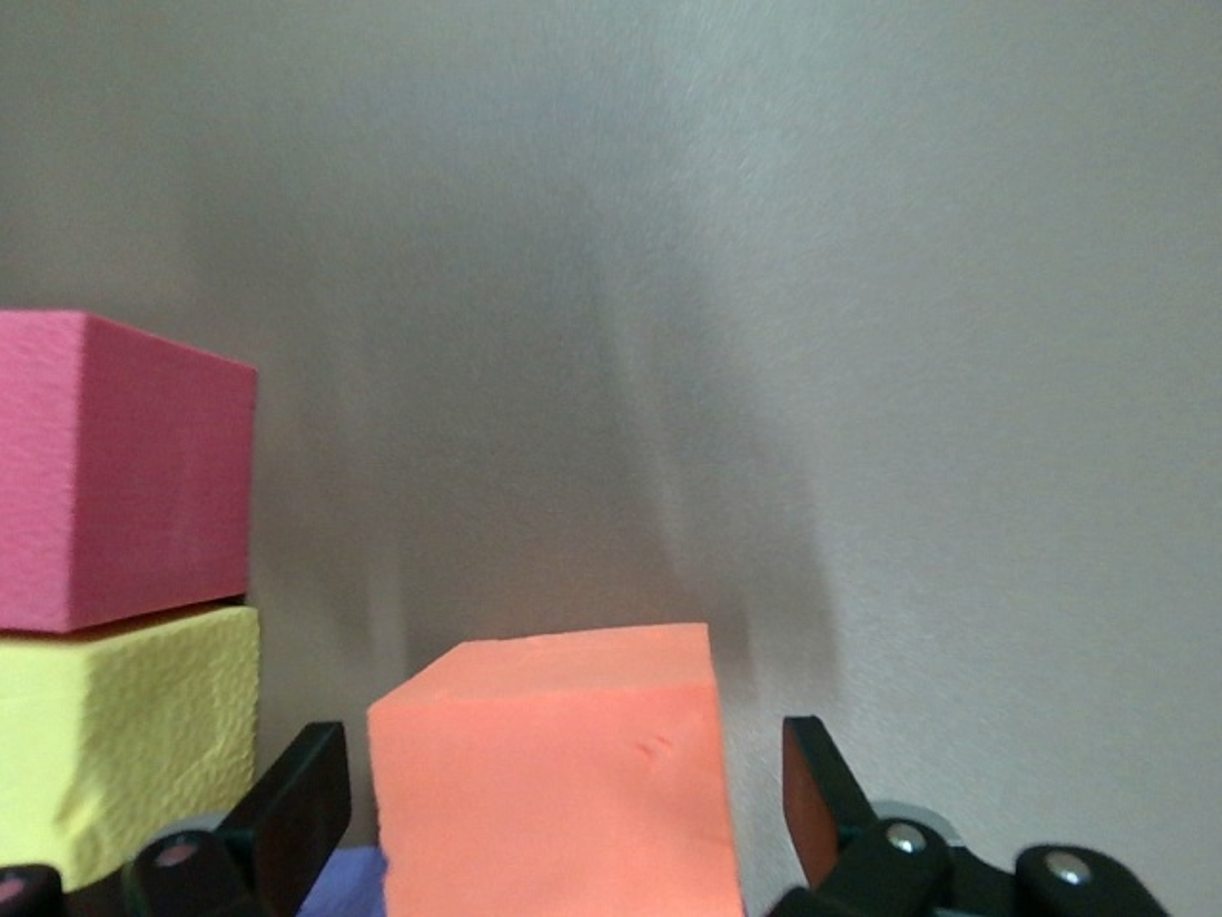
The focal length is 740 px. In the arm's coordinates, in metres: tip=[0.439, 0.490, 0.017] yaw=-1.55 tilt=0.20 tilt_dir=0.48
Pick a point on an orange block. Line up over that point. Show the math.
Orange block: pixel (554, 776)
Going straight down, the gripper lands at: (567, 730)
Gap right in the picture ≈ 0.005 m
Gap up in the picture ≈ 0.006 m, after correcting for the viewing angle (in raw pixels, the point is below the landing spot)
Picture right, in the arm's axes = (cos(yaw), sin(yaw)) = (cos(-1.55), sin(-1.55)) = (0.021, -1.000)
Picture up, in the arm's axes = (-sin(yaw), cos(yaw)) = (1.000, 0.021)
Move = gap right * picture right + gap up * picture up = 0.005 * (0.021, -1.000) + 0.006 * (1.000, 0.021) = (0.006, -0.005) m
New position = tip + move = (0.439, 0.490) + (0.006, -0.005) = (0.445, 0.485) m
Distance to move = sqrt(0.006^2 + (-0.005)^2) = 0.008 m
Lined up already (within 0.02 m)? 0.008 < 0.02, so yes
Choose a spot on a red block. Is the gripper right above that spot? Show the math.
Red block: pixel (115, 469)
Going straight down, the gripper lands at: (567, 730)
Gap right in the picture ≈ -0.085 m
Gap up in the picture ≈ 0.059 m
Picture right, in the arm's axes = (cos(yaw), sin(yaw)) = (cos(-1.55), sin(-1.55)) = (0.021, -1.000)
Picture up, in the arm's axes = (-sin(yaw), cos(yaw)) = (1.000, 0.021)
Move = gap right * picture right + gap up * picture up = -0.085 * (0.021, -1.000) + 0.059 * (1.000, 0.021) = (0.057, 0.086) m
New position = tip + move = (0.439, 0.490) + (0.057, 0.086) = (0.496, 0.576) m
Distance to move = sqrt(0.057^2 + 0.086^2) = 0.103 m
Lined up (within 0.02 m)? 0.103 >= 0.02, so no
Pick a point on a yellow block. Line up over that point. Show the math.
Yellow block: pixel (115, 736)
Going straight down, the gripper lands at: (567, 730)
Gap right in the picture ≈ -0.085 m
Gap up in the picture ≈ 0.006 m
Picture right, in the arm's axes = (cos(yaw), sin(yaw)) = (cos(-1.55), sin(-1.55)) = (0.021, -1.000)
Picture up, in the arm's axes = (-sin(yaw), cos(yaw)) = (1.000, 0.021)
Move = gap right * picture right + gap up * picture up = -0.085 * (0.021, -1.000) + 0.006 * (1.000, 0.021) = (0.004, 0.085) m
New position = tip + move = (0.439, 0.490) + (0.004, 0.085) = (0.443, 0.575) m
Distance to move = sqrt(0.004^2 + 0.085^2) = 0.085 m
Lined up already (within 0.02 m)? 0.085 >= 0.02, so no
